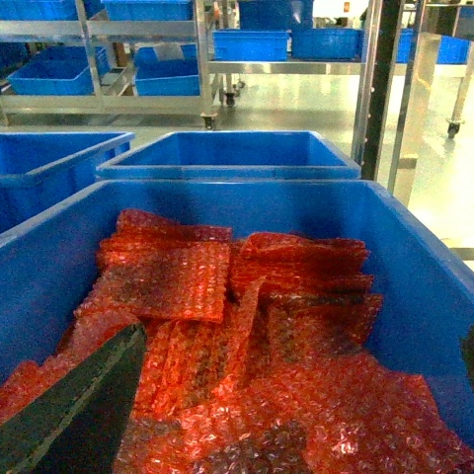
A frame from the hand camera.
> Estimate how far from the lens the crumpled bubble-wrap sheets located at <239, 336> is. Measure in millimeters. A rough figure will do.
319
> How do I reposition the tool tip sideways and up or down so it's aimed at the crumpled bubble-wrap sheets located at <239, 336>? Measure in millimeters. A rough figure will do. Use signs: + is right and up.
(-33, -155)
